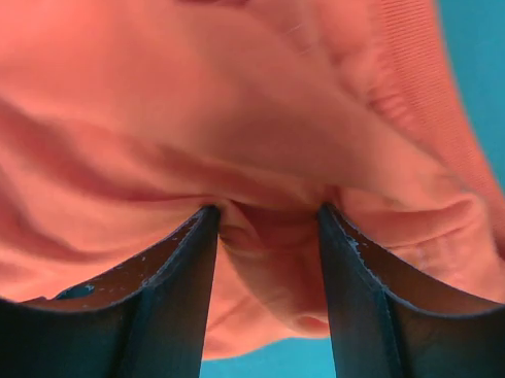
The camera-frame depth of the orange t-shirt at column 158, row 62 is 12.0 cm.
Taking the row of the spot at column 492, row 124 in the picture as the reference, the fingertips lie below it.
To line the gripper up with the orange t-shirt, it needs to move 3.2 cm to the left.
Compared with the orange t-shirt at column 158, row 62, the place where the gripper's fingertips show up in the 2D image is lower.
